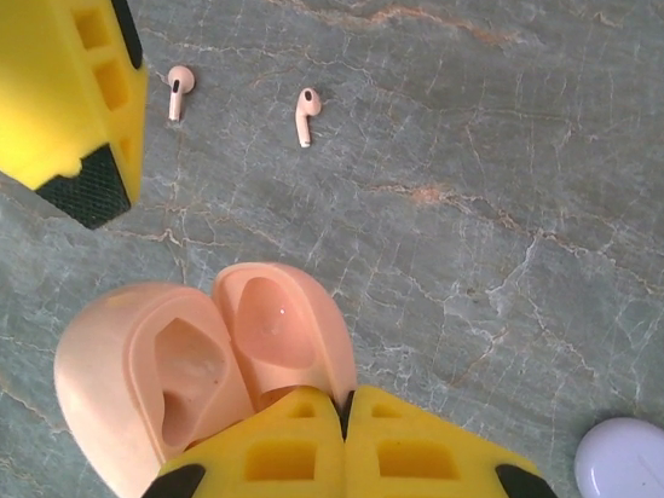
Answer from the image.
- Give the depth of the lid at 277,328 relative to the camera.
[A] 6.5 inches
[B] 22.8 inches
[C] 12.2 inches
[D] 3.5 inches
- D
- Going by depth from the camera, is the surface at 53,116 the nearer one relative to the surface at 656,57?
[A] No
[B] Yes
- B
- Give me the depth of the surface at 490,169.
[A] 6.0 inches
[B] 3.6 inches
[C] 2.1 inches
[D] 10.0 inches
- D
- Along the viewing direction, how far away is the surface at 63,433?
[A] 2.3 inches
[B] 3.9 inches
[C] 6.5 inches
[D] 10.8 inches
- D
- How far is the surface at 490,169 located from the surface at 53,116?
[A] 8.4 inches
[B] 5.1 inches
[C] 3.1 inches
- A
- Depth to the surface at 426,192, please.
[A] 10.2 inches
[B] 6.7 inches
[C] 15.5 inches
- A
- Can you tell if the surface at 495,283 is more than 6 inches away from the camera?
[A] No
[B] Yes
- B
